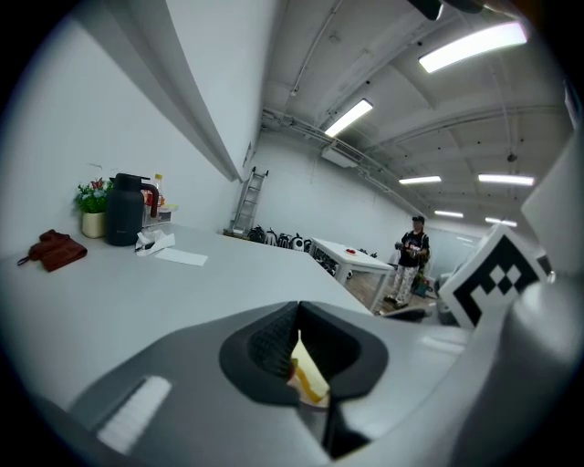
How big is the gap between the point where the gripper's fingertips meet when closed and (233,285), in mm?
277

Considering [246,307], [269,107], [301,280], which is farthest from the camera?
[269,107]

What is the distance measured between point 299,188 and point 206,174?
2.44 metres

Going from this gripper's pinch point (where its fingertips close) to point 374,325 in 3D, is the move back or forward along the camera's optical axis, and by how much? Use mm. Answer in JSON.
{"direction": "back", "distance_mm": 58}

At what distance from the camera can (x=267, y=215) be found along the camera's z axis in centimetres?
320.0

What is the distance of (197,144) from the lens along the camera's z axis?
836 mm

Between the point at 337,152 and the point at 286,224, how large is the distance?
2.13 m

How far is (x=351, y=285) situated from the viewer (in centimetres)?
245.6

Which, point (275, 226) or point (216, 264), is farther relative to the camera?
point (275, 226)

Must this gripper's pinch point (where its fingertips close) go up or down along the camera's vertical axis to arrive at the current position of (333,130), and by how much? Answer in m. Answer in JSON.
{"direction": "up", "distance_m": 1.957}

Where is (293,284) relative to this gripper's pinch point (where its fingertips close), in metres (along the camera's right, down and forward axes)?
(-0.009, 0.105, 0.308)

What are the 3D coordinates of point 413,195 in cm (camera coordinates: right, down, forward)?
(469.5, -149.5, 427.8)

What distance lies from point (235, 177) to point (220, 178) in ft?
2.68

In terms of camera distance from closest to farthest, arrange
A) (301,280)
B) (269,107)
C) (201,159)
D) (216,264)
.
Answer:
(216,264) < (301,280) < (201,159) < (269,107)

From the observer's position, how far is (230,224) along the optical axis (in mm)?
2907

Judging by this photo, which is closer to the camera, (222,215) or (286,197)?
(222,215)

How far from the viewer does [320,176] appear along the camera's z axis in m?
3.46

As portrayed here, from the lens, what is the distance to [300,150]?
10.555ft

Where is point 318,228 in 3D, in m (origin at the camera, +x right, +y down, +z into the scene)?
(0.648, -0.141, 3.616)

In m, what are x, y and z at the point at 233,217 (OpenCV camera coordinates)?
(-1.343, -0.362, 2.904)

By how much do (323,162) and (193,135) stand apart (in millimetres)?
3324

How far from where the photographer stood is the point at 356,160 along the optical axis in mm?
3015

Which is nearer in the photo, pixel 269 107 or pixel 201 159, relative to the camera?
pixel 201 159

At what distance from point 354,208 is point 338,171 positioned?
1.20 m

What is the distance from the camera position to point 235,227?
2.80 metres

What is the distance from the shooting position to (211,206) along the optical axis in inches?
61.65

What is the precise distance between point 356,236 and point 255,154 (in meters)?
3.62
